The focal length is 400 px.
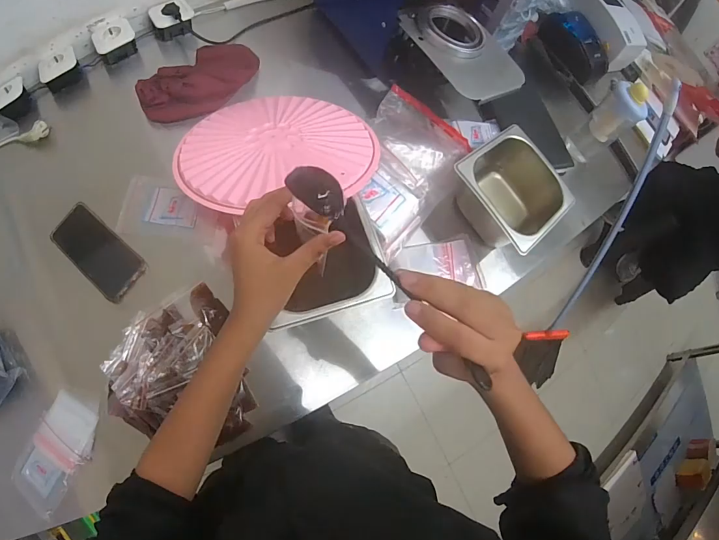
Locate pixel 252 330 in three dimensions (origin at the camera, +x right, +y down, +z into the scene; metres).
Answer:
(-0.091, 0.052, 0.331)

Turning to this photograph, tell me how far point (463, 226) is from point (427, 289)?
0.44m

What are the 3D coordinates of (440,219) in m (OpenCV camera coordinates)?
(0.143, -0.087, 0.689)

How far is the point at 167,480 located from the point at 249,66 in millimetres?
637

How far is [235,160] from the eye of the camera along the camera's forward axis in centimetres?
49.8

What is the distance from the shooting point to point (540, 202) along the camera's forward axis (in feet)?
2.10

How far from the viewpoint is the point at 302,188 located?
0.903ft

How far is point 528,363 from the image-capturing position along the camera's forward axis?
141.7 centimetres

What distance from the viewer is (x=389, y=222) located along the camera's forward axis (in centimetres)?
55.8

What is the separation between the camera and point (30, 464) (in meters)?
0.39

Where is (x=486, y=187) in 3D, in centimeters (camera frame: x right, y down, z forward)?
(22.1, -13.9, 65.4)

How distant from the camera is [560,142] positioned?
722mm

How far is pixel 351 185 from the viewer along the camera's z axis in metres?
0.49

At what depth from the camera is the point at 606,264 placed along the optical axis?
1.75 metres

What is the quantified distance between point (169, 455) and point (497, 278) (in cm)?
54.5

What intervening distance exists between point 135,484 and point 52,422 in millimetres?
271
